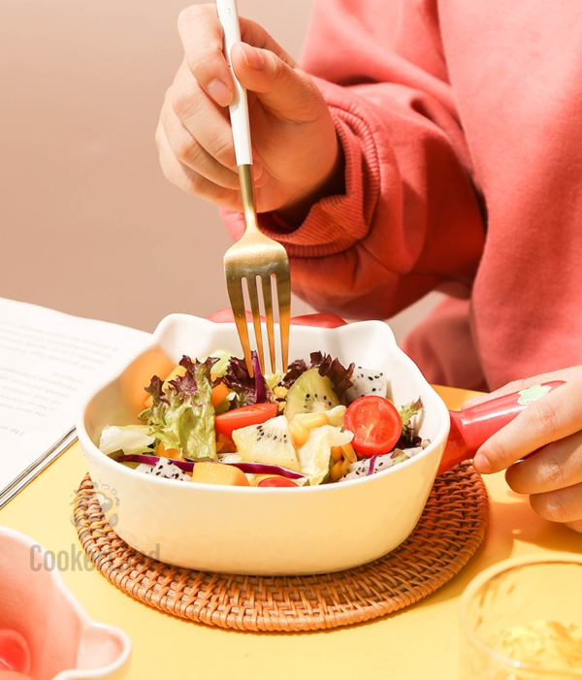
- Can you tell how far the woven rattan placemat is from the camera? Measure in cm. Round it.
= 44
- The kiwi slice seen at (310, 395) is how far from the woven rattan placemat seen at (302, 595)? Measure in cm. Round it.
= 11
- i wonder if the kiwi slice seen at (310, 395) is wider than 1 centimeter
= Yes
